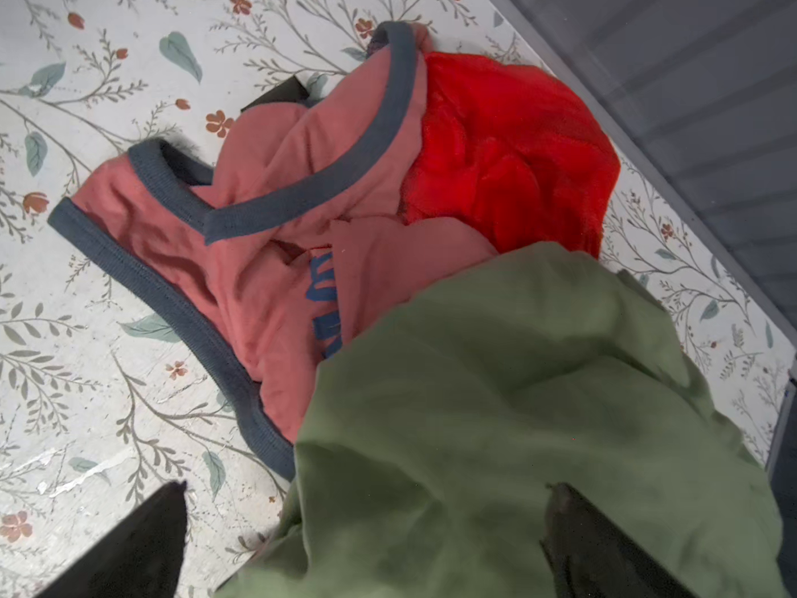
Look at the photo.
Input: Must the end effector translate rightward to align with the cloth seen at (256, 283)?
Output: no
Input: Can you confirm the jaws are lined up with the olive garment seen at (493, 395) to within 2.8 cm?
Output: no
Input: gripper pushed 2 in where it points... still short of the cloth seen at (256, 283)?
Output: yes
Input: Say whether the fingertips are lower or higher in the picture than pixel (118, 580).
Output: higher
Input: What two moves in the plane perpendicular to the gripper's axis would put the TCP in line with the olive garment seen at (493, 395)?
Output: right: 54 mm and down: 24 mm
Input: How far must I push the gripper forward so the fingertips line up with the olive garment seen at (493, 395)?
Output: 63 mm
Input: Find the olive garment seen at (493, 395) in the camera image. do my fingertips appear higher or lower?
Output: lower
